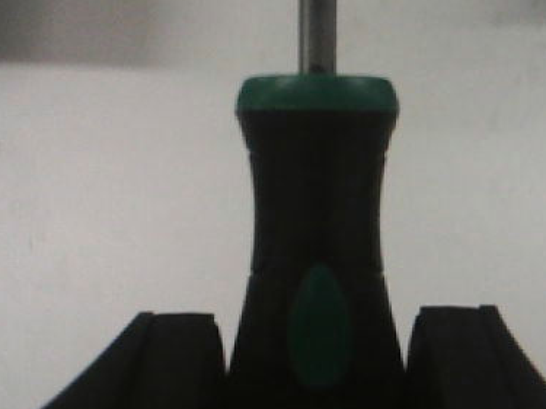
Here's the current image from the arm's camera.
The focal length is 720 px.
Which is farther out, point <117, 56> or point <399, 399>?
point <117, 56>
Point <128, 347> and point <438, 24>: which of them is farther from the lens?
Point <438, 24> is deeper.
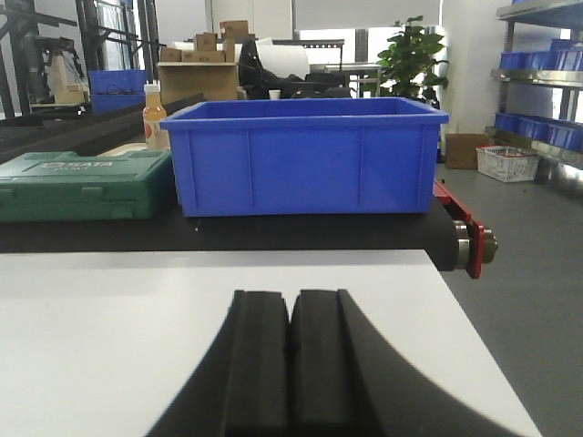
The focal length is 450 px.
Which is farther out, point <332, 264> or point <100, 167>?
point <100, 167>
Point <313, 169> and point <66, 316>: which of them is farther from the lens?
Point <313, 169> is deeper.
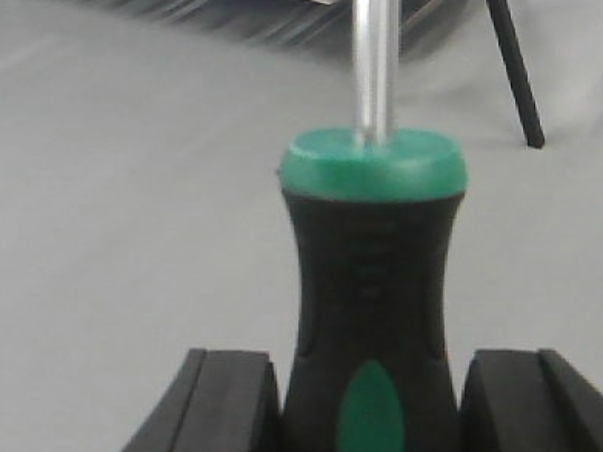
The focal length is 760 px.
Which is farther out, point <282, 219> or point <2, 89>?
point <2, 89>
Point <325, 151> and point <540, 151>: which of them is farther from the lens?
Point <540, 151> is deeper.
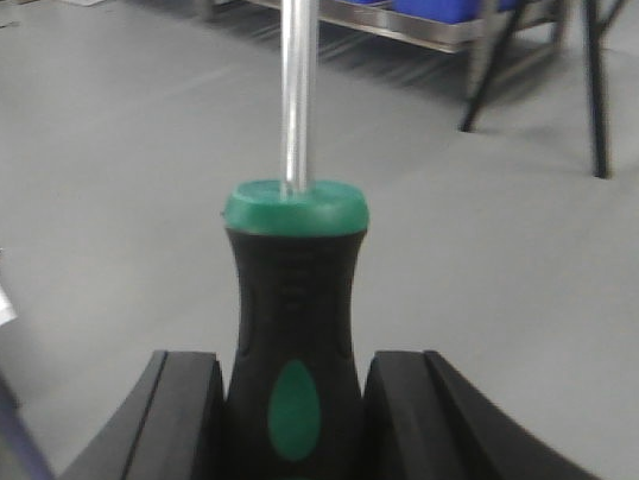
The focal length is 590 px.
Which is farther out, point <577, 439> or point <210, 111>?
point <210, 111>
Point <49, 368> and point <589, 170>: which of them is farther from the lens?
Point <589, 170> is deeper.
